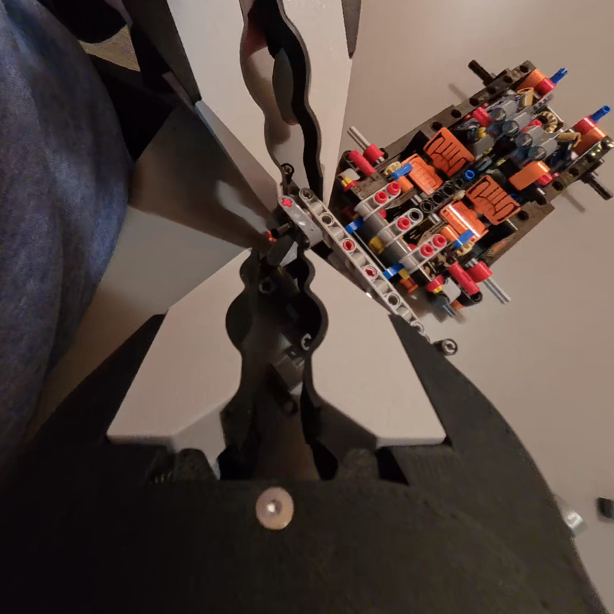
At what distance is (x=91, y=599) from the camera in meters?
0.04

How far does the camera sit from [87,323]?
0.15 m

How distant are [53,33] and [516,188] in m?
0.23

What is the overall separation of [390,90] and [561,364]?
194 mm

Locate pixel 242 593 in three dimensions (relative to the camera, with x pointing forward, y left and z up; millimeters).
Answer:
(44, 9, -36)

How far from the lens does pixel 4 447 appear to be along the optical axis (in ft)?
0.38

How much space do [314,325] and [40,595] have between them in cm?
8.0

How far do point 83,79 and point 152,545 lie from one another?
0.20 metres

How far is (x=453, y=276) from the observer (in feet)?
0.53

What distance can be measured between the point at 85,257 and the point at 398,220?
14.4 centimetres

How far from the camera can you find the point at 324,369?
0.261ft

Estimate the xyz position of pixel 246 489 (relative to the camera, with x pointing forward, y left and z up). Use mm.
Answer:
(53, 10, -28)

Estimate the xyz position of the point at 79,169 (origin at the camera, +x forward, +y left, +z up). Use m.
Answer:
(0.135, 0.104, 0.063)

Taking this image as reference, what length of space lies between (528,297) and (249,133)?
175mm

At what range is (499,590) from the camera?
48mm

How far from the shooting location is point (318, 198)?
15.4 cm

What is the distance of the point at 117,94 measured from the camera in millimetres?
182

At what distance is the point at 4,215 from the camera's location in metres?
0.10
